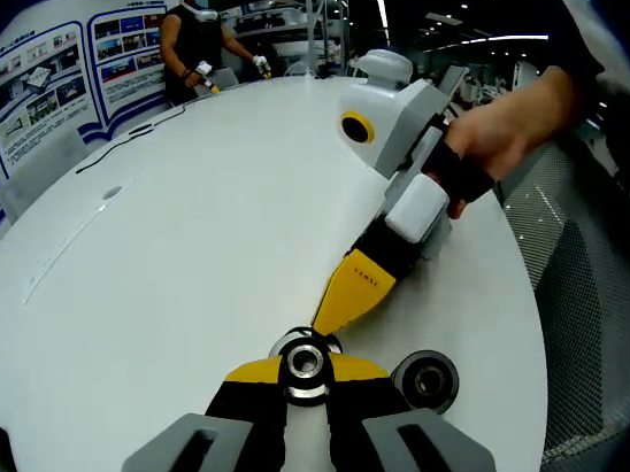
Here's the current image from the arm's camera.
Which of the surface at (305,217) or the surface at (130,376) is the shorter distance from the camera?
surface at (130,376)
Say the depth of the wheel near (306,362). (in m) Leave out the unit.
0.119
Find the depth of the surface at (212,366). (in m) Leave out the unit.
0.130
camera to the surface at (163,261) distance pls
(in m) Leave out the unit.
0.198
